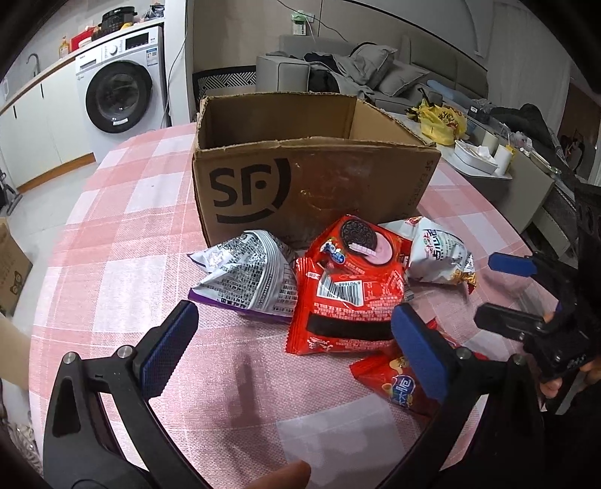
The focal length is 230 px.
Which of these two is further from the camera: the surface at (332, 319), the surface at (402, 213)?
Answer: surface at (402, 213)
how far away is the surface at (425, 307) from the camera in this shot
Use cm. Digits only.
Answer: 21.6
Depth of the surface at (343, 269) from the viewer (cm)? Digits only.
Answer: 21.1
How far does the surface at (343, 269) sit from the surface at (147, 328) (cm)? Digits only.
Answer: 21.6
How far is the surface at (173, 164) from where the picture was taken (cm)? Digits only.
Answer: 41.3
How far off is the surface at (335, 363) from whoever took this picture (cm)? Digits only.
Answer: 19.6
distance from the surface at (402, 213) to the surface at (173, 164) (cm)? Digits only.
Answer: 43.0
